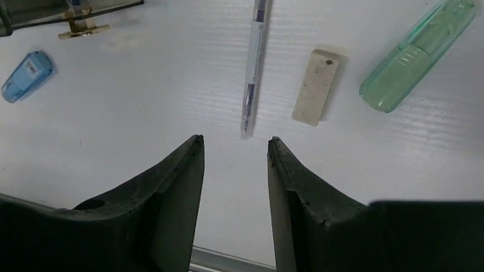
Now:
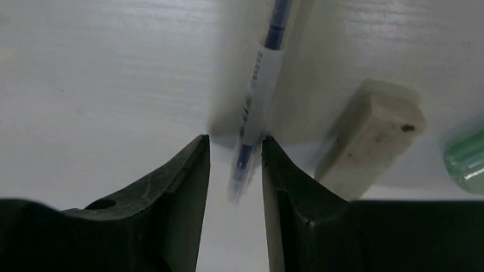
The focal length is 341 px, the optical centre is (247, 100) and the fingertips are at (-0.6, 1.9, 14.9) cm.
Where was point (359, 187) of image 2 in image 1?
[315, 111]
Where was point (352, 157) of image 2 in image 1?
[306, 86]
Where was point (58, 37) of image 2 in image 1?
[169, 31]
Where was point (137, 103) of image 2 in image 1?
[201, 68]
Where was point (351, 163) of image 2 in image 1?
[307, 91]
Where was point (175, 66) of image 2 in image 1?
[224, 43]
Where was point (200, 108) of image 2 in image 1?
[232, 69]
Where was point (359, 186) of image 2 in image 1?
[314, 109]
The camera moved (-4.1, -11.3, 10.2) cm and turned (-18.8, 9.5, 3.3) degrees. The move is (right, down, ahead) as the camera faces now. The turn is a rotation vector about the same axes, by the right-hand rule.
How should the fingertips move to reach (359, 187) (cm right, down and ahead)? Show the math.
Match in image 1: (315, 111)
Lens distortion: small
Corrected for the turn = (315, 111) rotated by (18.8, -9.5, -3.3) degrees = (256, -6)
Disparity in y = -6 - 187 = -193 px
Pixels from centre = -6 - 100 = -106 px
Depth = (focal length × move down - pixels from centre × move ahead) / disparity = (341 × (-11.3) - (-106) × 10.2) / (-193) = (-3853.3 - (-1081.2)) / (-193) = -2772.1 / (-193) = 14.4 cm
Right of the camera = (x - centre x) × depth / focal length = (359 - 247) × 14.4 / 341 = 4.7 cm
Down from the camera = (y - centre y) × depth / focal length = (187 - 100) × 14.4 / 341 = 3.7 cm
Offset = (right, down, depth) - fingertips = (4.7, 3.7, 14.4) - (-0.6, 1.9, 14.9) = (5.3, 1.8, -0.5) cm
Would closing now pinch that exact spot? no
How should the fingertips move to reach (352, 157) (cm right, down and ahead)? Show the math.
Match in image 1: (306, 86)
Lens distortion: small
Corrected for the turn = (306, 86) rotated by (18.8, -9.5, -3.3) degrees = (246, -33)
Disparity in y = -33 - 157 = -190 px
Pixels from centre = -33 - 100 = -133 px
Depth = (focal length × move down - pixels from centre × move ahead) / disparity = (341 × (-11.3) - (-133) × 10.2) / (-190) = (-3853.3 - (-1356.6)) / (-190) = -2496.7 / (-190) = 13.1 cm
Right of the camera = (x - centre x) × depth / focal length = (352 - 247) × 13.1 / 341 = 4.0 cm
Down from the camera = (y - centre y) × depth / focal length = (157 - 100) × 13.1 / 341 = 2.2 cm
Offset = (right, down, depth) - fingertips = (4.0, 2.2, 13.1) - (-0.6, 1.9, 14.9) = (4.6, 0.3, -1.8) cm
Would closing now pinch that exact spot? maybe
